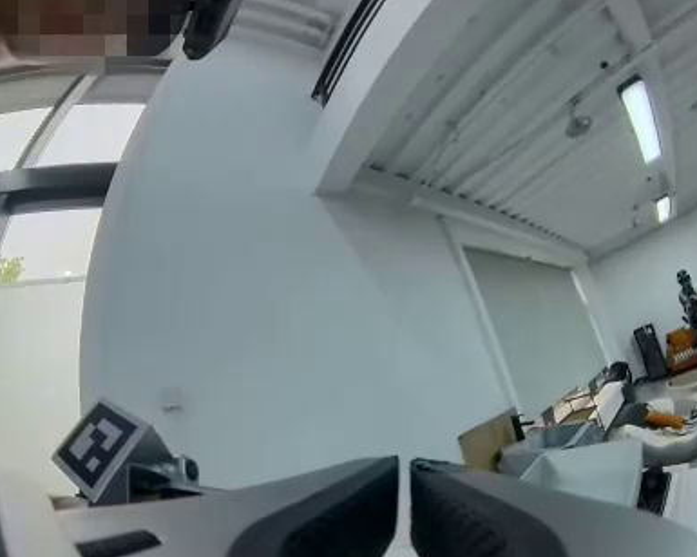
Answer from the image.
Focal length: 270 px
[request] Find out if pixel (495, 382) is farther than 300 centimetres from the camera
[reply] no
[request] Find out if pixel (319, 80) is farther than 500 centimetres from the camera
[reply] no
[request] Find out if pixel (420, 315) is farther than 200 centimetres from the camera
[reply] no
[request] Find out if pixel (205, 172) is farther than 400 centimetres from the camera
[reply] no
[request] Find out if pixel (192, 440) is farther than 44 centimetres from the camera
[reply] yes
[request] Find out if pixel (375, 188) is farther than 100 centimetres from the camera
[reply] yes
